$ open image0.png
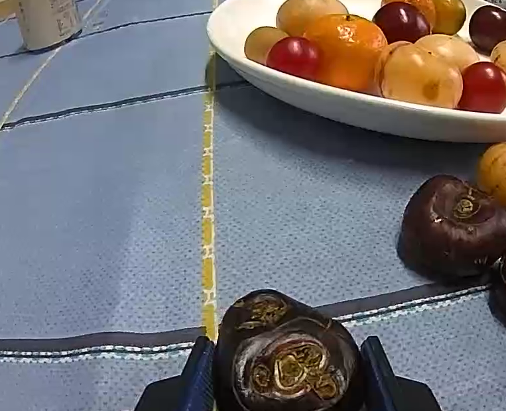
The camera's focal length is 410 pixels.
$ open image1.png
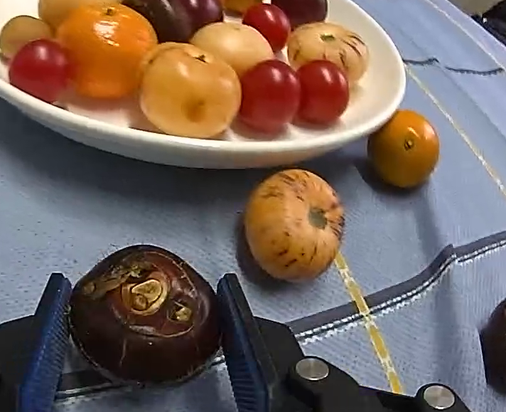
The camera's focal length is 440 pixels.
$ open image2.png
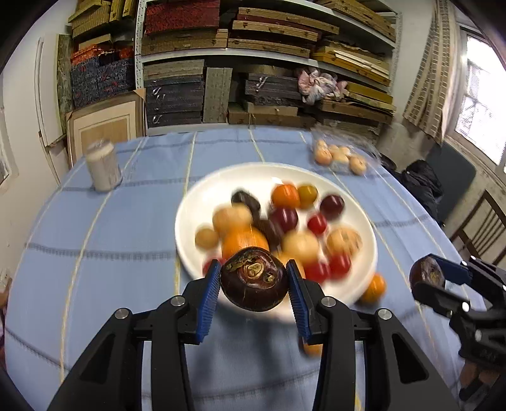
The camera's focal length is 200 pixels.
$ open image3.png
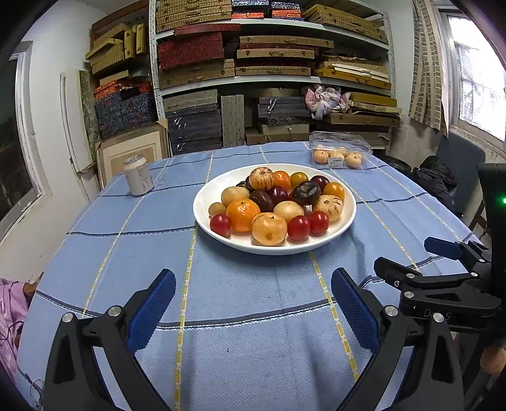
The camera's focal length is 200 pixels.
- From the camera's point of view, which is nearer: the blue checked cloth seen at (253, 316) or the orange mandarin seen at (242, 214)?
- Of the blue checked cloth seen at (253, 316) and the orange mandarin seen at (242, 214), the camera is closer to the blue checked cloth.
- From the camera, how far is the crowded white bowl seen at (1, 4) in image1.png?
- The camera is separated from the crowded white bowl seen at (1, 4) in image1.png by 206 mm.
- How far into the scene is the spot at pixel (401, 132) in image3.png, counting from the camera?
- The spot at pixel (401, 132) in image3.png sits 1223 mm from the camera.
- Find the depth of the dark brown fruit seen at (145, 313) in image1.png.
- From the look of it, the dark brown fruit seen at (145, 313) in image1.png is 100 mm from the camera.
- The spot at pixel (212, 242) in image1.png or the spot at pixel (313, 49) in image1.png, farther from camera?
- Seen from the camera, of the spot at pixel (212, 242) in image1.png and the spot at pixel (313, 49) in image1.png the further one is the spot at pixel (313, 49) in image1.png.
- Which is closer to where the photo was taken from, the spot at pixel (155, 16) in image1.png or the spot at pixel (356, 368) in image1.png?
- Of the spot at pixel (155, 16) in image1.png and the spot at pixel (356, 368) in image1.png, the one in front from the camera's view is the spot at pixel (356, 368) in image1.png.
